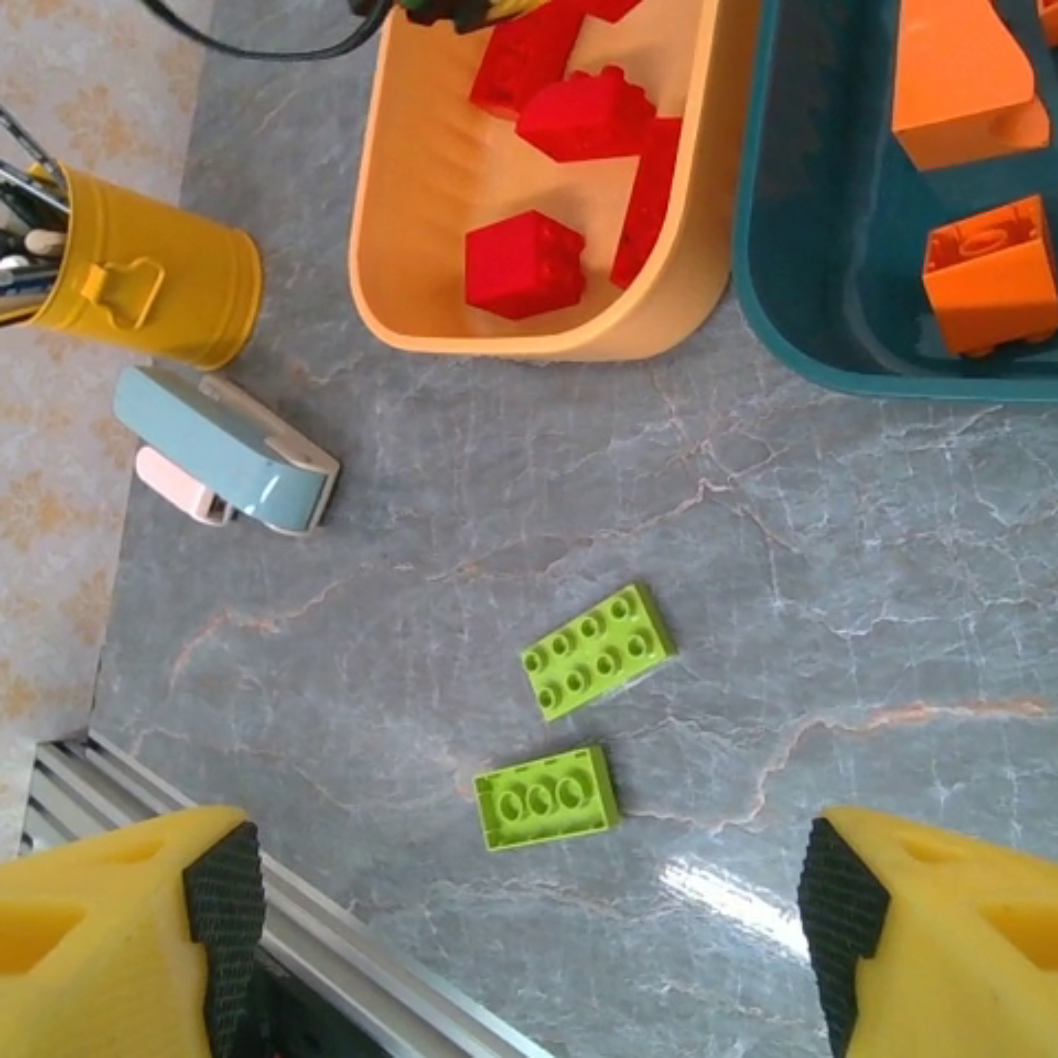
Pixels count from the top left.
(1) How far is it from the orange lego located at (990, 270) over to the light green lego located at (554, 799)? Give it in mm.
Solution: 244 mm
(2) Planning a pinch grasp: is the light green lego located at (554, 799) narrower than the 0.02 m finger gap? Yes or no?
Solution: No
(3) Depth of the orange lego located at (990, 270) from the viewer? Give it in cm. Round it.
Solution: 24 cm
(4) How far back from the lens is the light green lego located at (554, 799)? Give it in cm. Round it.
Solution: 35 cm
